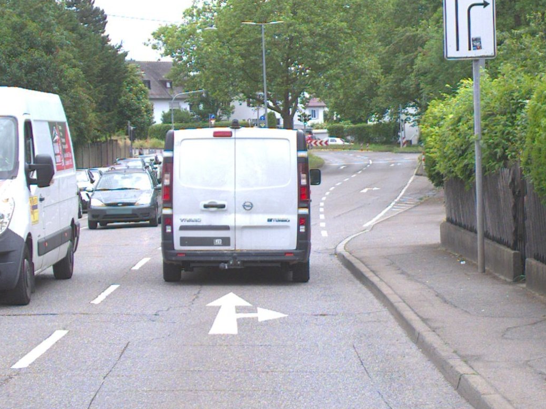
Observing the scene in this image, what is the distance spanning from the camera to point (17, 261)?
19.1 meters

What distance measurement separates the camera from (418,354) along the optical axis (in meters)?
14.0

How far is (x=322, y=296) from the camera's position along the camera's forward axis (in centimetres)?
2002

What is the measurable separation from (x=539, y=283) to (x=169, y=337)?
17.2 feet

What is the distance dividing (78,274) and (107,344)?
916 centimetres

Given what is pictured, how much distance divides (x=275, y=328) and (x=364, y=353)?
7.75 ft

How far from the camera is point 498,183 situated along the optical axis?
22617mm

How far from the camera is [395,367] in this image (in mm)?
13245

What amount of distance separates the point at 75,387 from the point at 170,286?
377 inches

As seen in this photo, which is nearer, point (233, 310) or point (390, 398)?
point (390, 398)

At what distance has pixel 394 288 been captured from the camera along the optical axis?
19.6m

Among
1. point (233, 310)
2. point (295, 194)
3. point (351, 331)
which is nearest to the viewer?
point (351, 331)

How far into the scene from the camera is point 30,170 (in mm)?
19923

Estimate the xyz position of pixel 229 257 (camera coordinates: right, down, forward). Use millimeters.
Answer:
(-514, 625, 21477)

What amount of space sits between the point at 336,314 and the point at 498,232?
5.35 m

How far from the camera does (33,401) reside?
11403mm

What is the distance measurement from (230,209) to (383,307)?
3.79 metres

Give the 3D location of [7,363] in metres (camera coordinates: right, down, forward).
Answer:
(-1.95, 1.16, 13.34)

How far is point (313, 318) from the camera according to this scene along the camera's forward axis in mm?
17130

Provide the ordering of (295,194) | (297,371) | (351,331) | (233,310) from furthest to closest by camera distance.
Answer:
(295,194)
(233,310)
(351,331)
(297,371)

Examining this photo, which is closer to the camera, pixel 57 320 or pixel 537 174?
pixel 57 320

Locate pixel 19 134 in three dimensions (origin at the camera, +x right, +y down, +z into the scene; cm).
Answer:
(-295, -81, 2108)
